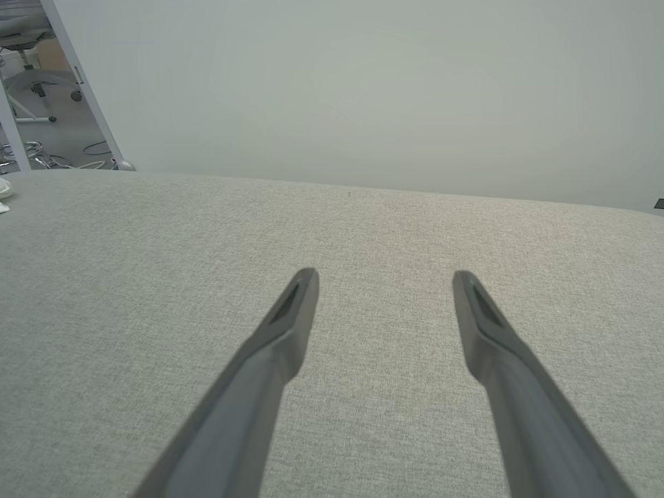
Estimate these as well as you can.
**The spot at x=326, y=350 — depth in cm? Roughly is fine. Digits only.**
25

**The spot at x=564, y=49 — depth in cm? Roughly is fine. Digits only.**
44

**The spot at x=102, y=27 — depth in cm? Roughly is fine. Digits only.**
67

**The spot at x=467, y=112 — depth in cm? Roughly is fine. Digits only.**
54

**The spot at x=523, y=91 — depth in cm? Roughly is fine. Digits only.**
49

